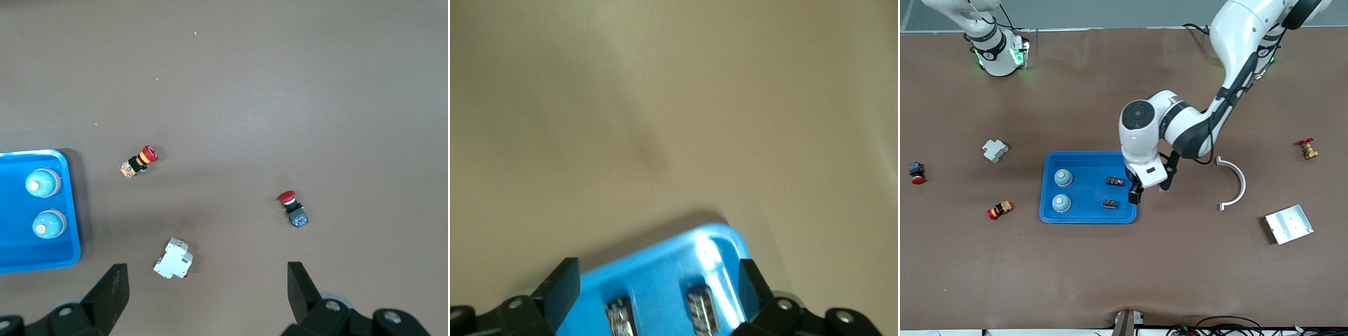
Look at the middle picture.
In the gripper's forward direction, the gap from the tips to the tray at (660,276) measures 138 mm.
The gripper-frame vertical offset from the gripper line to the tray at (660,276) comes out to 70 mm down.
